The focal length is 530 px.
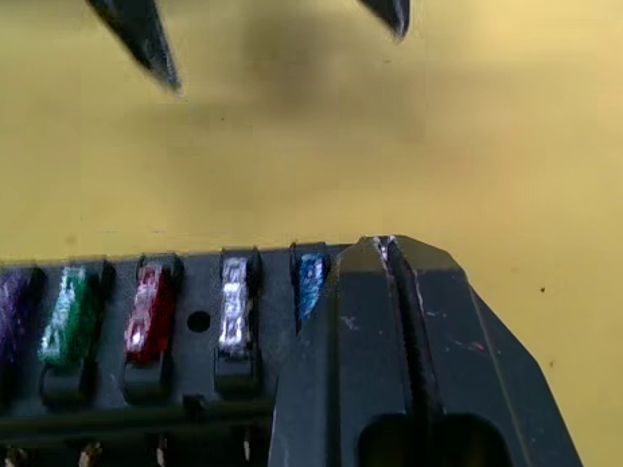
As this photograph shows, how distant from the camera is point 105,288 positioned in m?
0.136

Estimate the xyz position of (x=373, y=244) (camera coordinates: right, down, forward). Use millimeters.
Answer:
(11, 2, 96)

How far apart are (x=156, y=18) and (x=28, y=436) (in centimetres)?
11.3

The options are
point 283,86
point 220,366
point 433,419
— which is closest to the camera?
point 433,419

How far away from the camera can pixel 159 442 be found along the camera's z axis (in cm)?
12.9

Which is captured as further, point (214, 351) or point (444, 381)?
point (214, 351)

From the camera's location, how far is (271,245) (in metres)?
0.167

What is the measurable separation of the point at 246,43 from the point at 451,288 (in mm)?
179

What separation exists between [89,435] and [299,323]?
5.4 centimetres

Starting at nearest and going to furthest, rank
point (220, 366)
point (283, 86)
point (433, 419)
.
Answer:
point (433, 419) < point (220, 366) < point (283, 86)

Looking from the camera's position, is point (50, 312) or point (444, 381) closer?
point (444, 381)

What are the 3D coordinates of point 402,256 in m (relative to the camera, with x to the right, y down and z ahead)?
(0.014, 0.004, 0.083)

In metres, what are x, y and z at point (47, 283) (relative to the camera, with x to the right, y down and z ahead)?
(-0.068, 0.013, 0.140)

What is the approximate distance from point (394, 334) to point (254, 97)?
15.8cm

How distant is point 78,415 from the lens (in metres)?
0.122

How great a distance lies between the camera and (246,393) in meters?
0.121

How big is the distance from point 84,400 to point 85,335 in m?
0.015

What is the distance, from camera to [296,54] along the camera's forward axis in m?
0.218

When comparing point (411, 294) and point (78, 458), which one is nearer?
point (411, 294)

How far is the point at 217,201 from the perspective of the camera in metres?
0.179

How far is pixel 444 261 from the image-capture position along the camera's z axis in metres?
0.080

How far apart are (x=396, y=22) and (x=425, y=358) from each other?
0.134 meters

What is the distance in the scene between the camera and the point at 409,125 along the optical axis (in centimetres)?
19.4
